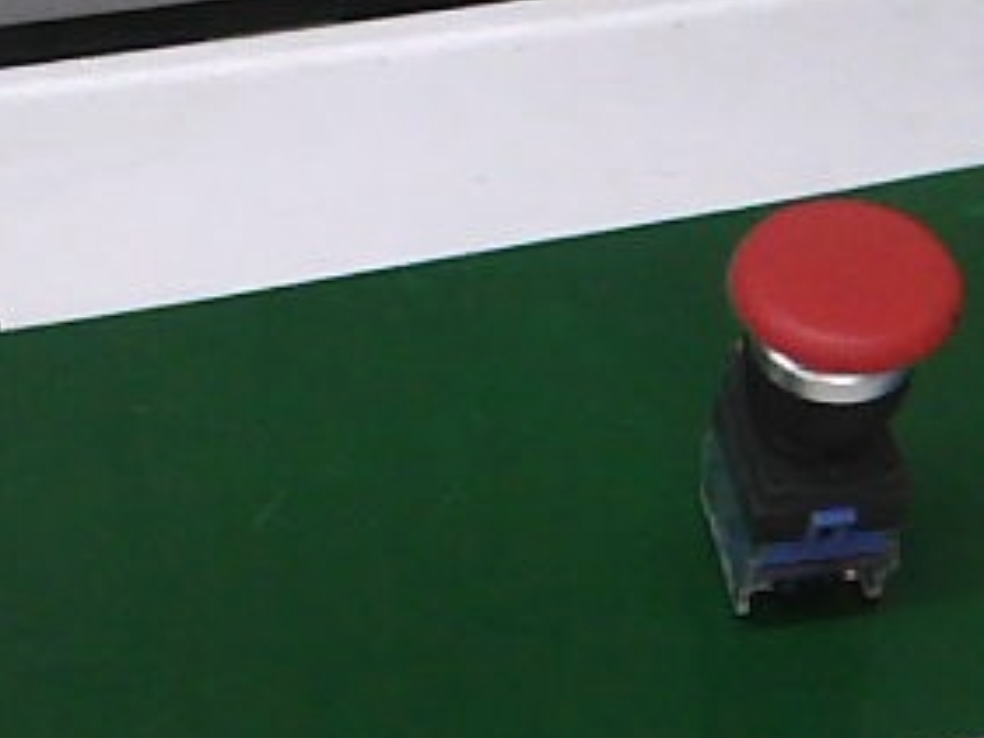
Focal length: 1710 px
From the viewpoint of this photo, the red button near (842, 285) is 27.6 cm away.
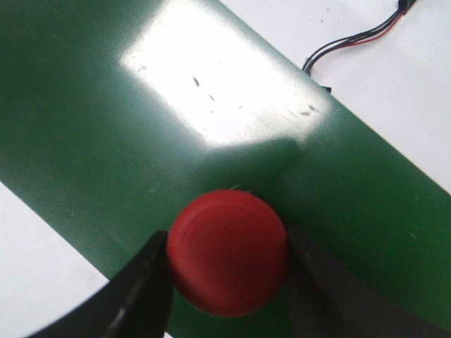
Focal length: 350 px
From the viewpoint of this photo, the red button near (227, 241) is 9.7 cm away.
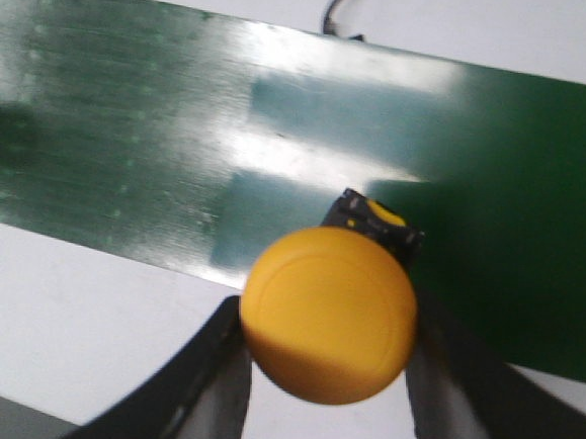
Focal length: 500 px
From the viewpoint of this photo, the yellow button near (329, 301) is 9.9 cm away.
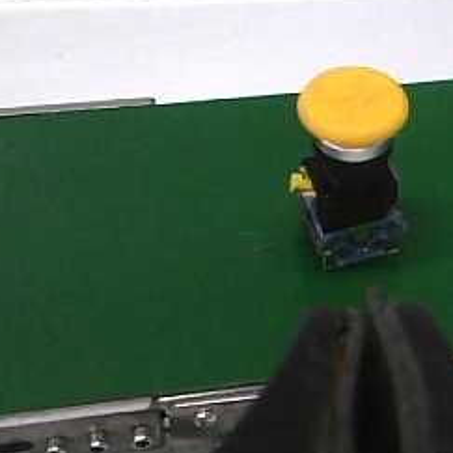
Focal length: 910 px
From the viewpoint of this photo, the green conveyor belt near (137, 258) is 35.5 cm away.
